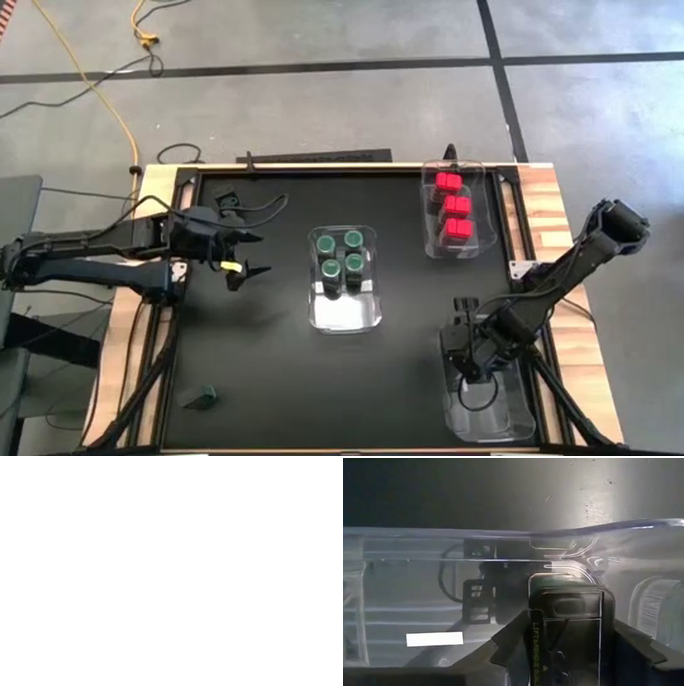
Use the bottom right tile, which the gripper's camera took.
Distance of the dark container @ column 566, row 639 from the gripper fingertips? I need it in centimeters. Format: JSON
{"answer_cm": 2.6}
